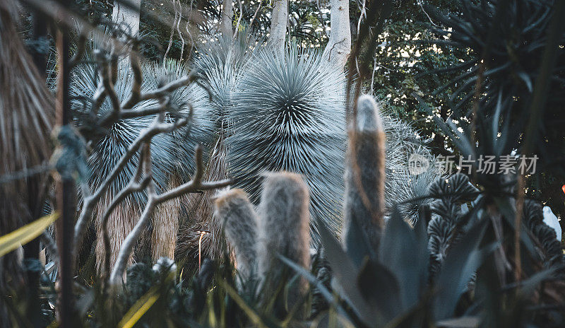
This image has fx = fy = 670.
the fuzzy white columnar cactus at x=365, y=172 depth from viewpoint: 10 feet
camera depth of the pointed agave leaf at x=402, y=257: 10 feet
